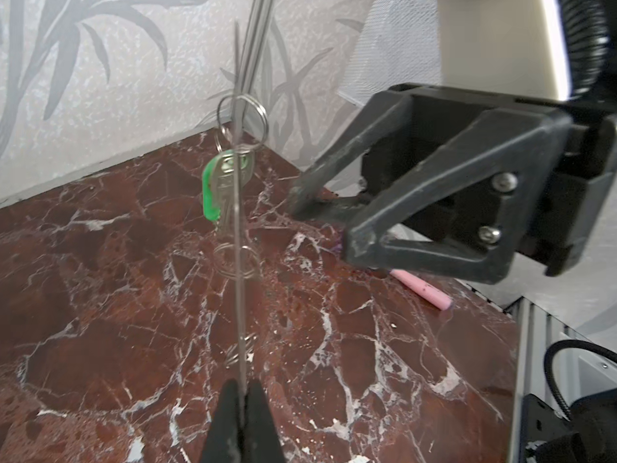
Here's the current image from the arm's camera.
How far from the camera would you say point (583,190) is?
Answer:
The camera is 140 millimetres from point (583,190).
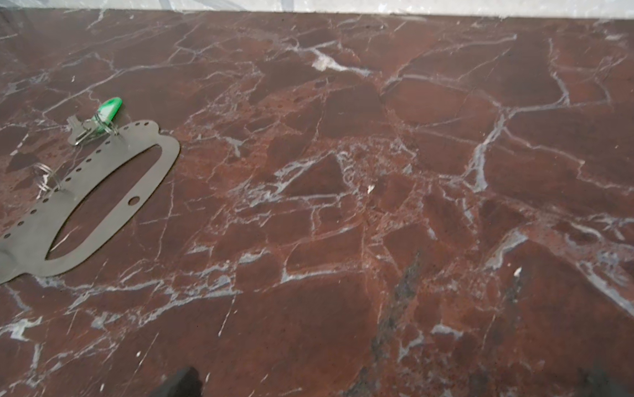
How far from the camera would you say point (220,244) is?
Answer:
The camera is 252 millimetres from point (220,244).
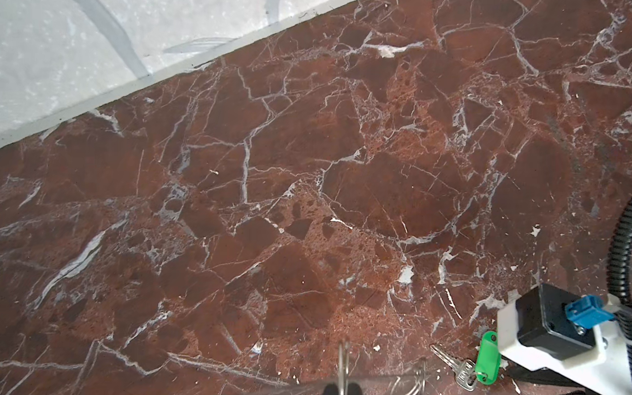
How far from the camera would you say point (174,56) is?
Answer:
The camera is 487 millimetres from point (174,56).
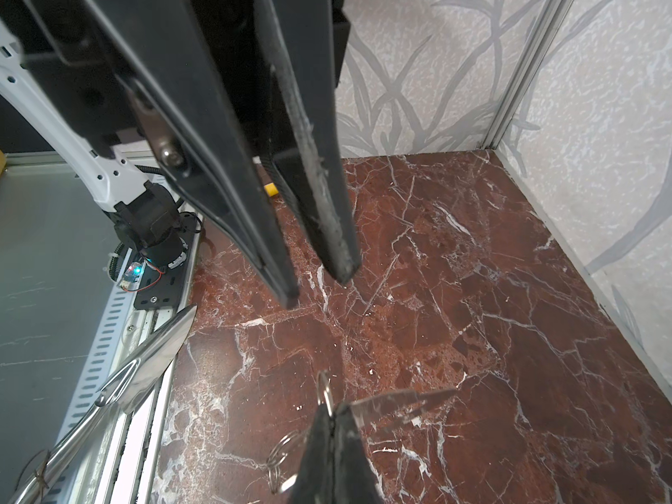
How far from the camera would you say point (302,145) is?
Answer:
The camera is 79 millimetres from point (302,145).
